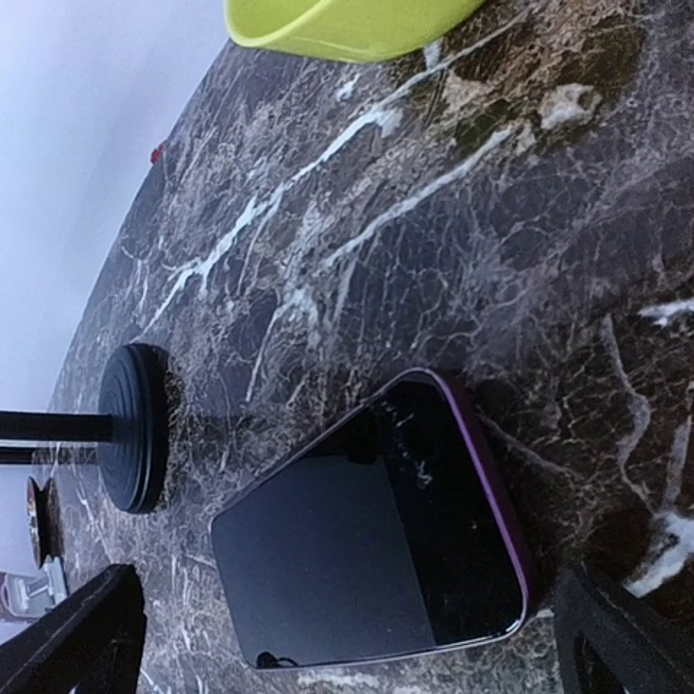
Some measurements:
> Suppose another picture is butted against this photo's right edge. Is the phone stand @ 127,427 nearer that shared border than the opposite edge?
No.
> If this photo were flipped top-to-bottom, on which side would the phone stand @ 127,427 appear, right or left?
Left.
